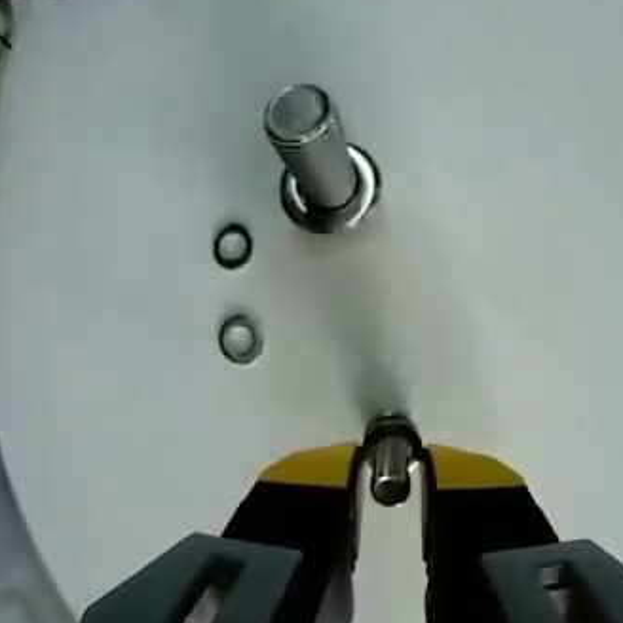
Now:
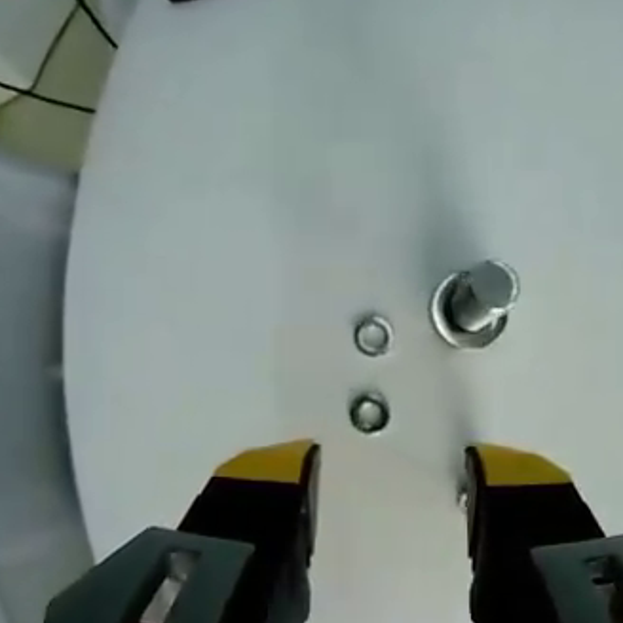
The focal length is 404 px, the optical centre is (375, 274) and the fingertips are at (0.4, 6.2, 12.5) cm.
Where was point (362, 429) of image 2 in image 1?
[234, 359]
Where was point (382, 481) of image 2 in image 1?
[268, 422]
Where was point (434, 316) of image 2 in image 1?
[290, 203]
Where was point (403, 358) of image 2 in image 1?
[269, 262]
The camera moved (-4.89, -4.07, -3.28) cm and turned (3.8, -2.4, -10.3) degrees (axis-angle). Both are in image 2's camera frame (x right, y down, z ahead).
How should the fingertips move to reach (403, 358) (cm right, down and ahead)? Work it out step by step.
In image 1: (269, 262)
Lens distortion: small
Corrected for the turn = (269, 262) rotated by (-3.8, 2.4, 10.3) degrees = (288, 272)
Shift in x = 288 − 403 = -115 px
Pixels from centre = 288 − 375 = -87 px
Depth = (focal length × move right − pixels from centre × move ahead) ÷ shift = (404 × (-4.89) − (-87) × (-3.28)) ÷ (-115) = (-1975.56 − 285.36) ÷ (-115) = -2260.92 ÷ (-115) = 19.7 cm
Right of the camera = (x − centre x) × depth ÷ focal length = (403 − 375) × 19.7 ÷ 404 = 1.4 cm
Down from the camera = (y − centre y) × depth ÷ focal length = (358 − 274) × 19.7 ÷ 404 = 4.1 cm
Offset = (right, down, depth) − fingertips = (1.4, 4.1, 19.7) − (0.4, 6.2, 12.5) = (1.0, -2.1, 7.2) cm
Between the fingers? no
